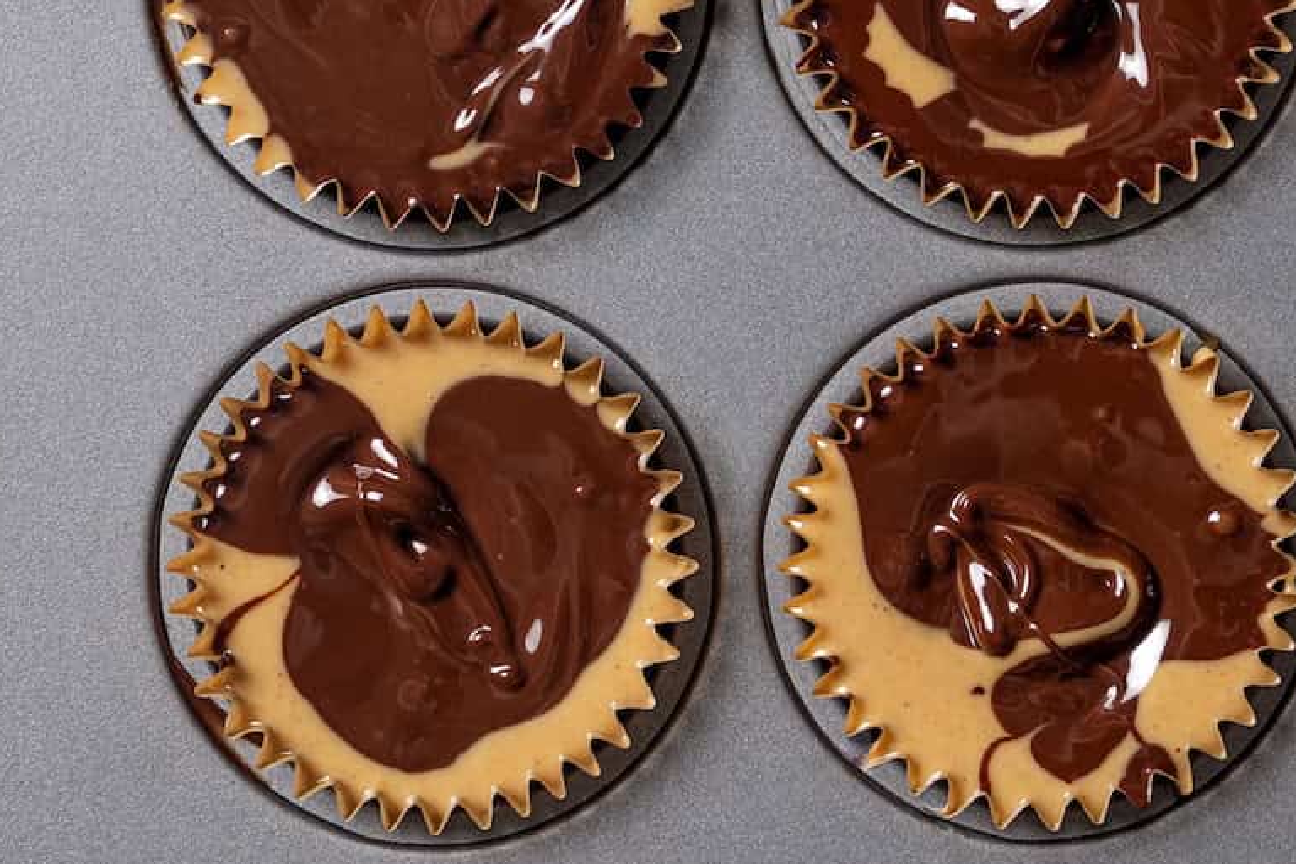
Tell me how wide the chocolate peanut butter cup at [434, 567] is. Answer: Looks like 0.045 m.
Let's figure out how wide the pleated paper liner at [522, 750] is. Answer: roughly 0.046 m
